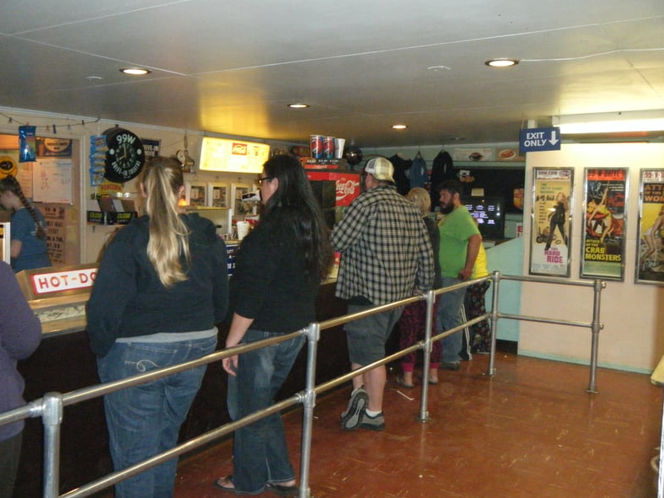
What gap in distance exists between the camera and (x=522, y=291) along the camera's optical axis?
6.26m

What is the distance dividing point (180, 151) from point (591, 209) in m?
5.15

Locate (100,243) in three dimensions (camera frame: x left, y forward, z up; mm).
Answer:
(2813, 7864, 61)

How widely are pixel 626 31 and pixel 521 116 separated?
331 centimetres

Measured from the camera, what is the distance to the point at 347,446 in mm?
3781

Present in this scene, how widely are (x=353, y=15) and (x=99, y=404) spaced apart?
6.96ft

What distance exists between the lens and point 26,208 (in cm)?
531

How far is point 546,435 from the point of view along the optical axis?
4.07m

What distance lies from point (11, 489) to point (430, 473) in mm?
2162

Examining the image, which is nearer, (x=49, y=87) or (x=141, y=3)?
(x=141, y=3)

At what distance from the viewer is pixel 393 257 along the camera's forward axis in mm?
3819

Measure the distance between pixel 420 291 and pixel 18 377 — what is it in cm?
267

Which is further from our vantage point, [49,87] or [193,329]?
[49,87]

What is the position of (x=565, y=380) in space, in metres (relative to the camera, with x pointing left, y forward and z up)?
(-1.95, 5.39, -1.10)

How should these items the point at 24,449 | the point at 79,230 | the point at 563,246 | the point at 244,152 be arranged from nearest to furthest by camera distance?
1. the point at 24,449
2. the point at 563,246
3. the point at 79,230
4. the point at 244,152

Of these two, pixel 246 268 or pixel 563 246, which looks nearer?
pixel 246 268

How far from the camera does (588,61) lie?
367 cm

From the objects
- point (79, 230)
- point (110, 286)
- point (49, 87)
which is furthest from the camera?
point (79, 230)

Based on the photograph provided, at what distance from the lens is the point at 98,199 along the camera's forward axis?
7587 millimetres

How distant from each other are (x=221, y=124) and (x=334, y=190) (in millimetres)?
2679

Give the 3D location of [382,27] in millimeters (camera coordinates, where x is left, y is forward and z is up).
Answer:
(-235, 3032, 1038)

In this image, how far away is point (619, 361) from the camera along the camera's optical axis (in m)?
5.80

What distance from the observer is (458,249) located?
545cm
